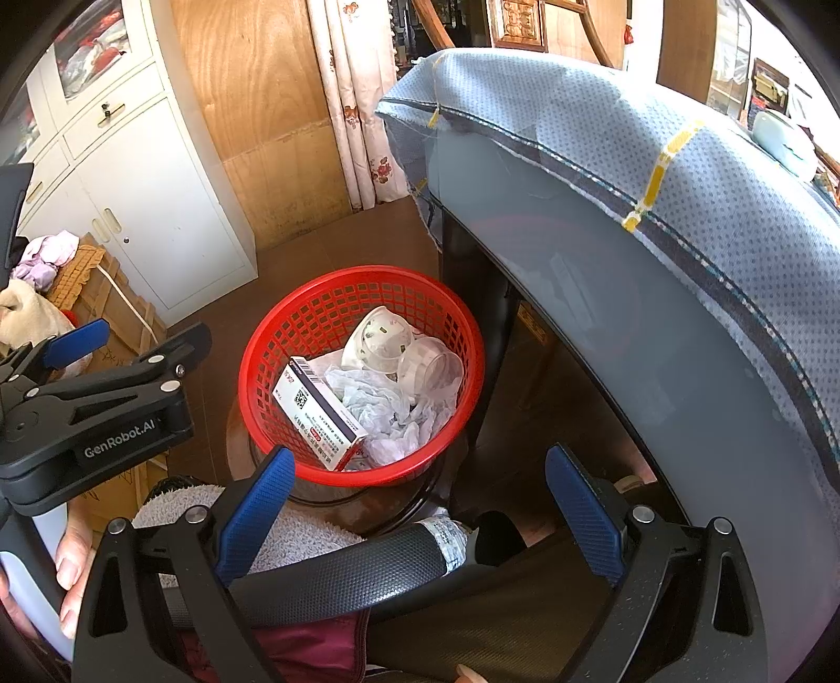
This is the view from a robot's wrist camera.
Input: How broad is the round white plastic lid (cm)?
Output: 5.4
Input: If you measured from the camera, would the white cardboard medicine box or the round white plastic lid be closer?
Output: white cardboard medicine box
